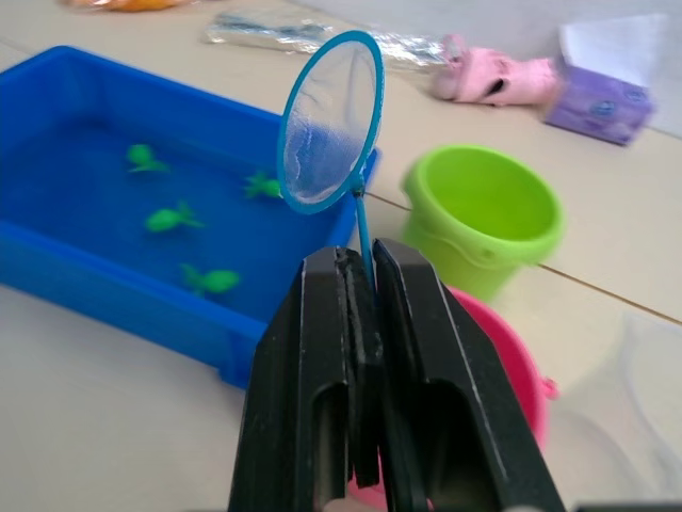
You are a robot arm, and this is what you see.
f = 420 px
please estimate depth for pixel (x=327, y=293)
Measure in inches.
2.7 in.
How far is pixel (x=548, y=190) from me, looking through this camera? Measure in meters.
0.296 m.
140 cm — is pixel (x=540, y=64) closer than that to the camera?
Yes.
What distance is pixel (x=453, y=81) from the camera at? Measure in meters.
0.528 m.
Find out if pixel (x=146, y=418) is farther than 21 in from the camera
No.
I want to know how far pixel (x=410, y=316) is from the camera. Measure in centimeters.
6.4 cm.
